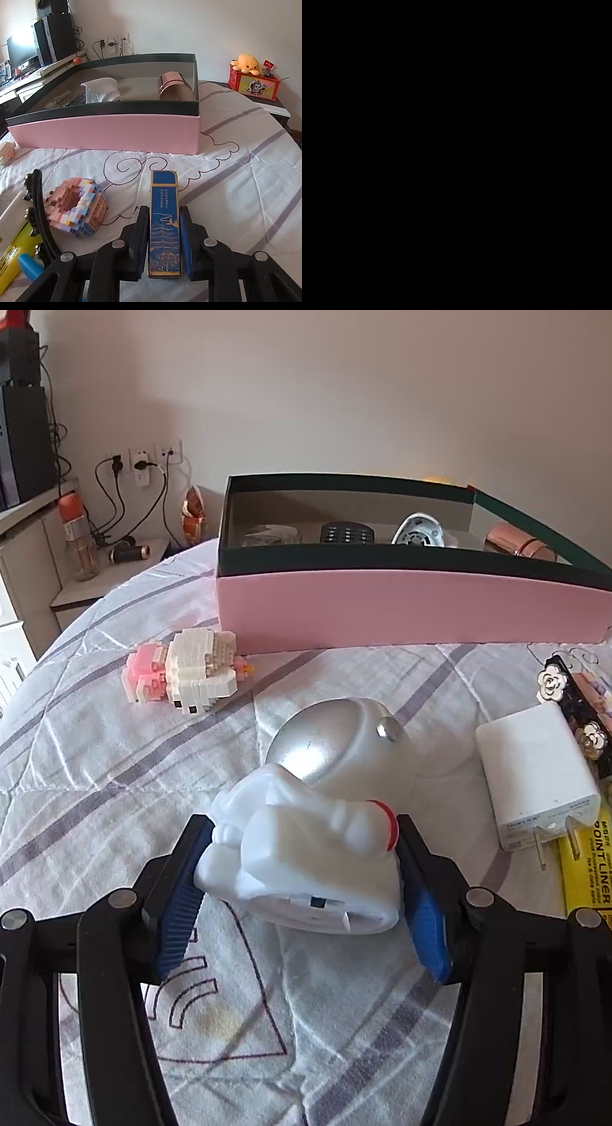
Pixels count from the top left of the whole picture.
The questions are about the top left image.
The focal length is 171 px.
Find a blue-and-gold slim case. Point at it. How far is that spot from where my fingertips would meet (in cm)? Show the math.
Where the fingertips would meet: at (163, 215), depth ≈ 12.9 cm
Blue-and-gold slim case: at (165, 223), depth ≈ 9.9 cm
Ahead = object depth - fingertip depth = 9.9 - 12.9 = -3.0 cm
Right of the fingertips ≈ 0.0 cm
Down from the fingertips ≈ -0.4 cm
Total distance = √(ahead² + right² + down²) = √((-3.0)² + 0.0² + (-0.4)²) = 3.0 cm
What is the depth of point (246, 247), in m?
0.103
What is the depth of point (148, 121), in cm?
15.0
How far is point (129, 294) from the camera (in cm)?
8.8
